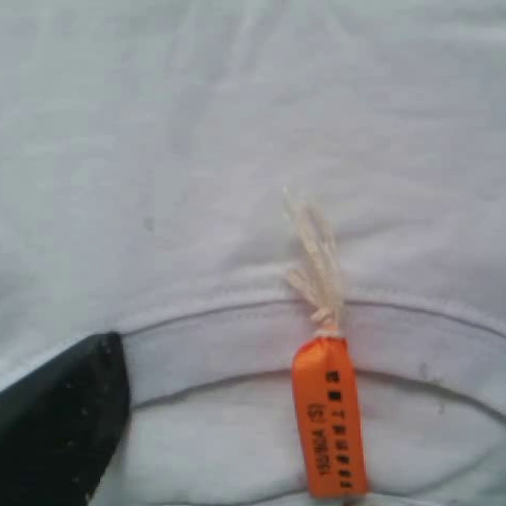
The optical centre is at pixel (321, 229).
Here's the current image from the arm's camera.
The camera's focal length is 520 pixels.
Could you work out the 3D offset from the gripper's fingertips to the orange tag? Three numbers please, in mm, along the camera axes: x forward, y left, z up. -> -10, 1, 0
